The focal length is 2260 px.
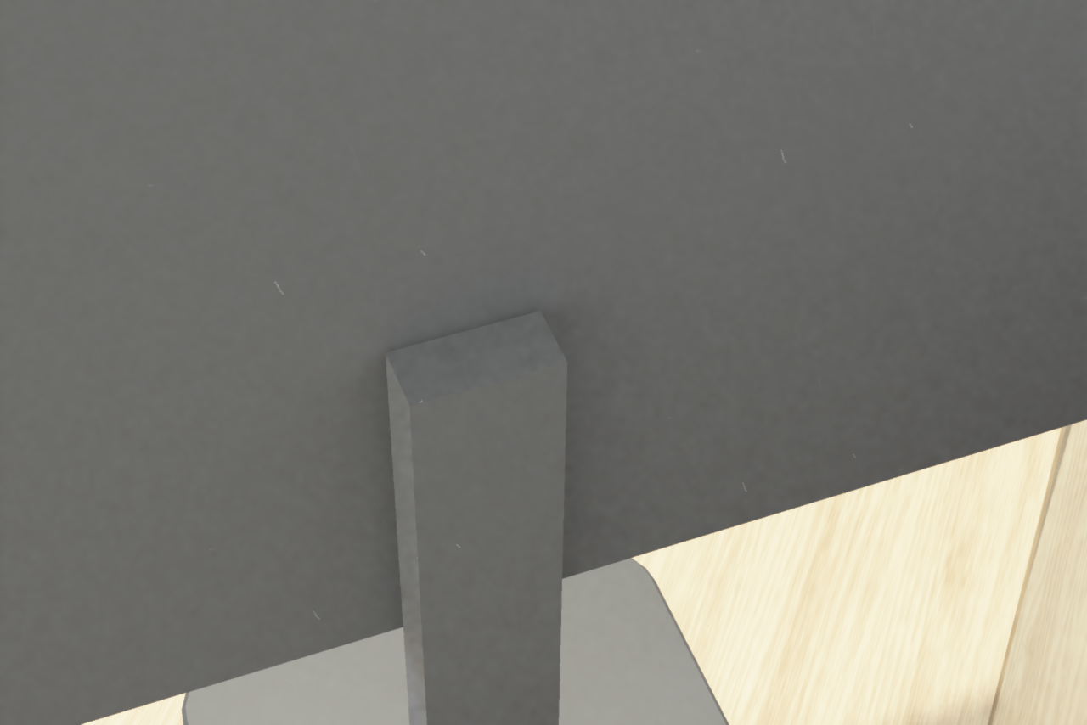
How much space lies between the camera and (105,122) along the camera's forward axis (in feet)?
2.097

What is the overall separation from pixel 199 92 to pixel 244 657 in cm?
27.4

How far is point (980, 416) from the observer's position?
0.909m

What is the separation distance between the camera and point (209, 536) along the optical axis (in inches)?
30.94

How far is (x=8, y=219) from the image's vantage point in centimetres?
65.1

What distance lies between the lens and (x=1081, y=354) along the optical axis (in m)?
0.904

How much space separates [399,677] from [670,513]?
17.4 cm

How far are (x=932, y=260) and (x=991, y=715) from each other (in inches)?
10.14

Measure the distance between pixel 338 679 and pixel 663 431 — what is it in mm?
228

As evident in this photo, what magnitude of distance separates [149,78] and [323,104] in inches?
2.17

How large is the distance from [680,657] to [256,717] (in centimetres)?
18.7

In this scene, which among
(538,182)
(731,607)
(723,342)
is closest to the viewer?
(538,182)

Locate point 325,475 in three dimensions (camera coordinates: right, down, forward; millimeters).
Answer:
(-76, 39, 786)

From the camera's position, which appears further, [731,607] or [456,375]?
[731,607]

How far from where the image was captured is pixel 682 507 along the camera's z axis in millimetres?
878

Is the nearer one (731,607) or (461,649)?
(461,649)

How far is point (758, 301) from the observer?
0.805 metres

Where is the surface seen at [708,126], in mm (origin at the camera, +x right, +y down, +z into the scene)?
(53, -76, 731)

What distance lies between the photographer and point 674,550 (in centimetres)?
104.7

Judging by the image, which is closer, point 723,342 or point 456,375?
point 456,375

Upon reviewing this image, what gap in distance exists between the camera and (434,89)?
26.61 inches

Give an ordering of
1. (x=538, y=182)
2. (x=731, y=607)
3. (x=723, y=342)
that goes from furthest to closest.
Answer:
(x=731, y=607)
(x=723, y=342)
(x=538, y=182)

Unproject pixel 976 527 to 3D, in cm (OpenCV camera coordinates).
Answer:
(20.2, 7.7, 105.7)
